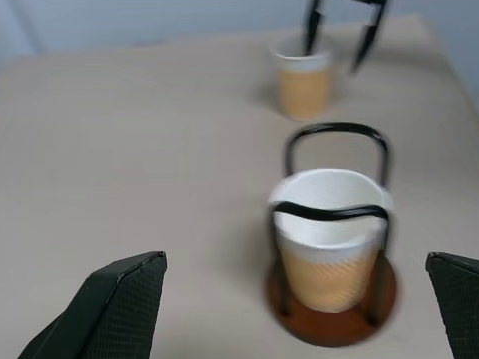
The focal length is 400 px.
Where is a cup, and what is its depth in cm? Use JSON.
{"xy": [305, 77], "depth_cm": 42.4}
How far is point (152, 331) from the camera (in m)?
0.091
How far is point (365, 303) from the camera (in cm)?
28.6
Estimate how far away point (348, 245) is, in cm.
22.5
